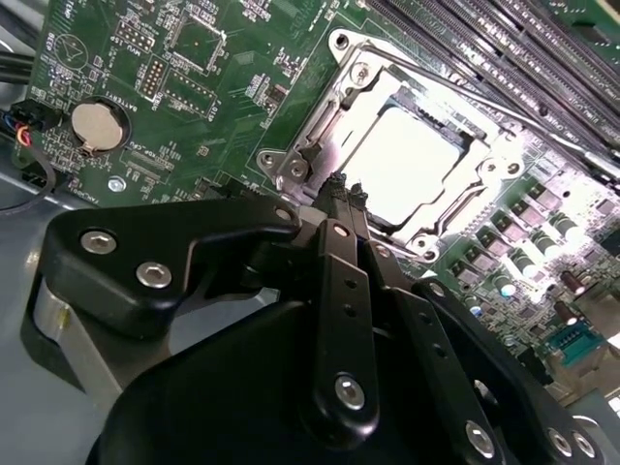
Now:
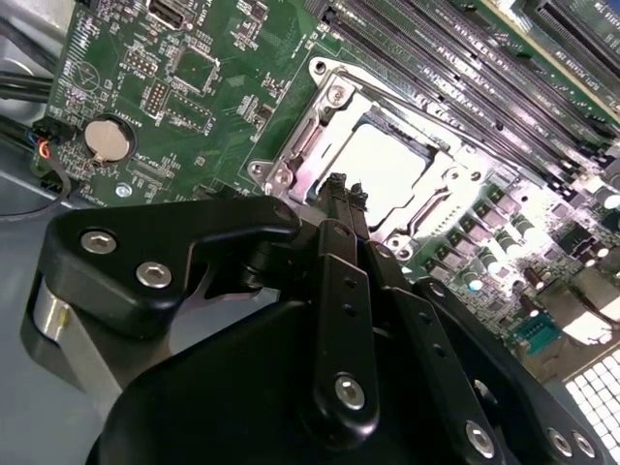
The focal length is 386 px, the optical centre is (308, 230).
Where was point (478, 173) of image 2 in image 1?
[516, 165]
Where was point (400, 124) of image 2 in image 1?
[432, 108]
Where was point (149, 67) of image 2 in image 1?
[145, 41]
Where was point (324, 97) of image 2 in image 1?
[345, 76]
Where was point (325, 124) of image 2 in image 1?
[346, 108]
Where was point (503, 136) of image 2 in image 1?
[547, 121]
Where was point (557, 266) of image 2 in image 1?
[598, 269]
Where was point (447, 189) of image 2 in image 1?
[481, 183]
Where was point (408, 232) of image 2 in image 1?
[435, 232]
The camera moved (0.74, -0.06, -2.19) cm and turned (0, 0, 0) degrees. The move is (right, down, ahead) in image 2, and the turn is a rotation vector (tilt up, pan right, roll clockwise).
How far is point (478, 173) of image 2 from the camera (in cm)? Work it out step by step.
Same point in image 1: (516, 165)
Lens distortion: small
Corrected for the turn = (516, 165) rotated by (0, 0, 0) degrees = (516, 165)
Parallax in x = 516 - 478 = 38 px
Pixels from centre = 516 - 308 = 208 px
Depth = (focal length * move right - pixels from centre * move ahead) / parallax = (386 * 0.74 - 208 * (-2.19)) / 38 = (285.64 - (-455.52)) / 38 = 741.16 / 38 = 19.5 cm
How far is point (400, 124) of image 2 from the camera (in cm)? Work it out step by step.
Same point in image 1: (432, 108)
Lens distortion: small
Corrected for the turn = (432, 108) rotated by (0, 0, 0) degrees = (432, 108)
Parallax in x = 432 - 400 = 32 px
Pixels from centre = 432 - 308 = 124 px
Depth = (focal length * move right - pixels from centre * move ahead) / parallax = (386 * 0.74 - 124 * (-2.19)) / 32 = (285.64 - (-271.56)) / 32 = 557.2 / 32 = 17.4 cm
